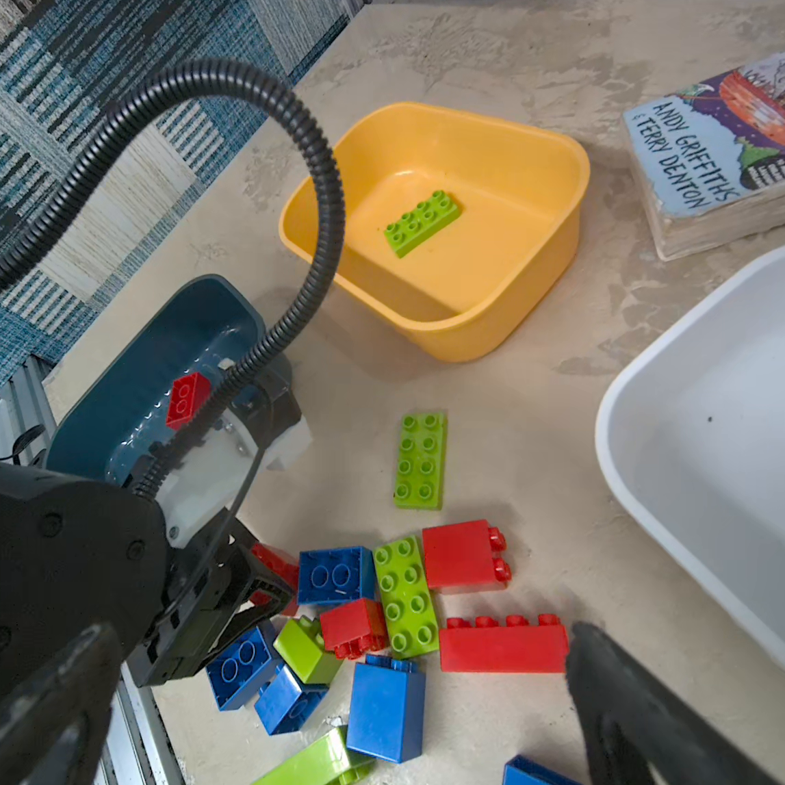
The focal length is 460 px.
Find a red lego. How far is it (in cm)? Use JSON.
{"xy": [462, 562], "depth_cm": 26.7}
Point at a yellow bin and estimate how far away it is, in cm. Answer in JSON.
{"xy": [458, 293], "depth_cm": 38.5}
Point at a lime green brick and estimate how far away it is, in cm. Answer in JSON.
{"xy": [399, 562], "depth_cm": 29.9}
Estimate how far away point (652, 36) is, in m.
0.407
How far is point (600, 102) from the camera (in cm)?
40.3
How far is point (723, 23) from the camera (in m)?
0.377
